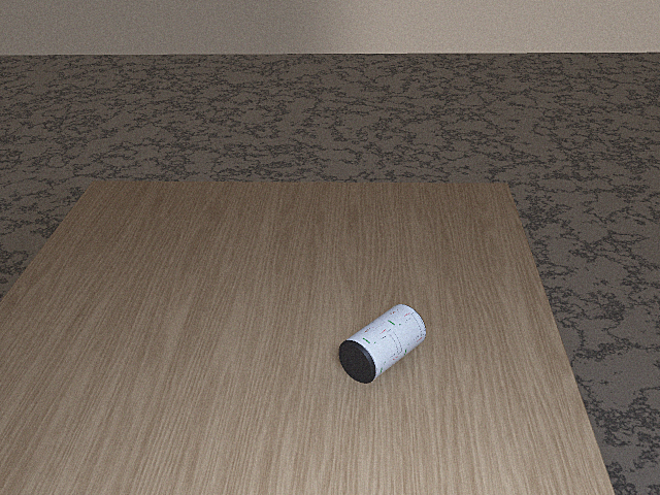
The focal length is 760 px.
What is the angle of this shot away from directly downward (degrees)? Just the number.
60
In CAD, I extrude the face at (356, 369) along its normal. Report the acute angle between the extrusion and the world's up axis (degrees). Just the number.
90
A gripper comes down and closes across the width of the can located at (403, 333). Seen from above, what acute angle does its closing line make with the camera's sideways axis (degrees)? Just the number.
43
